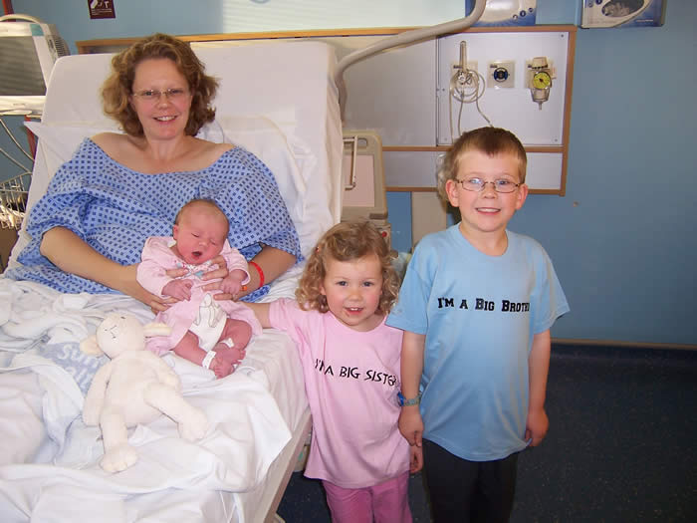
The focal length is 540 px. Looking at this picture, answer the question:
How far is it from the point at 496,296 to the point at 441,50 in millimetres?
1504

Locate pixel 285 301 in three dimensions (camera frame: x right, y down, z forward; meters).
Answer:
(-0.16, 0.10, 1.39)

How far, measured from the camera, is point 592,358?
8.62 feet

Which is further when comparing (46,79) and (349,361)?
(46,79)

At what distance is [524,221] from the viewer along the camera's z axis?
8.41ft

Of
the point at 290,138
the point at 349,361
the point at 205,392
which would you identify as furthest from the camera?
the point at 290,138

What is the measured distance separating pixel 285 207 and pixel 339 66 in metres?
0.52

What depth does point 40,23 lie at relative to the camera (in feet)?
7.86

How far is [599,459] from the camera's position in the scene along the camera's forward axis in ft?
6.30

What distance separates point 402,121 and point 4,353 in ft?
5.97

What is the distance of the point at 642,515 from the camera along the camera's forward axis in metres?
1.66

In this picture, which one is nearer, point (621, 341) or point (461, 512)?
point (461, 512)

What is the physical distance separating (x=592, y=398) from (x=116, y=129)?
215cm

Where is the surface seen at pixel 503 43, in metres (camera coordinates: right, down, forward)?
(0.65, -0.91, 2.27)

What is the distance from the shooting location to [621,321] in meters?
2.61

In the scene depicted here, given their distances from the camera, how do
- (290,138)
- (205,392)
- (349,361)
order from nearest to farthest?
(205,392) < (349,361) < (290,138)

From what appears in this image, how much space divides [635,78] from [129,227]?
2078mm

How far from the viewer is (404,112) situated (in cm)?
243

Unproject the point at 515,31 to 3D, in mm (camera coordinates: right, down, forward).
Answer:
(689, -950, 2246)

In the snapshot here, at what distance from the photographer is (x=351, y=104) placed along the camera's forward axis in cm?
246

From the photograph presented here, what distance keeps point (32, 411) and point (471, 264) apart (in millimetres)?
910

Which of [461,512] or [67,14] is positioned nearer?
[461,512]

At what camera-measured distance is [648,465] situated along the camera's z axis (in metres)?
1.87
